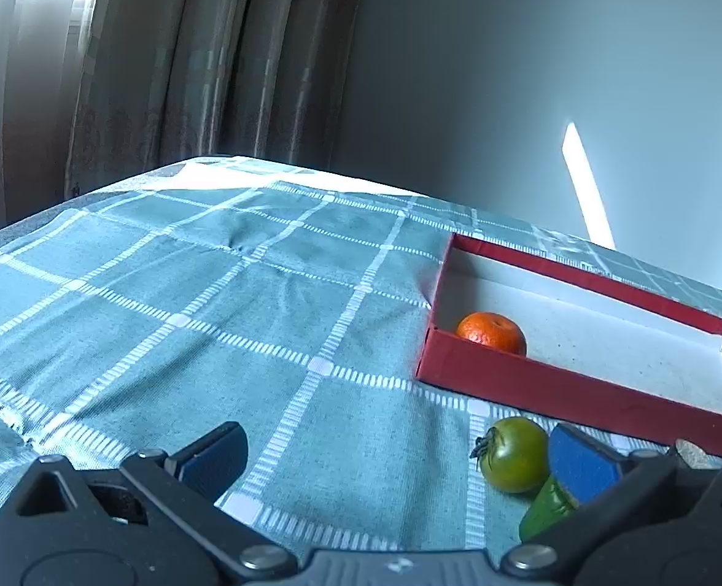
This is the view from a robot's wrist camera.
1. Give the 3D distance separating the green tomato located at (514, 454) and the teal checked cloth located at (198, 307). [centimeters] Digits only.
20.3
2. Depth of the teal checked cloth located at (198, 307) from the viewer in centimeters? Digits only.
27.6
3. Need to know the nearer one: the spot at (522, 143) or the green tomato located at (514, 454).
green tomato located at (514, 454)
4. distance from camera to the red box located at (609, 394) in centimeters? Digits only.
21.9
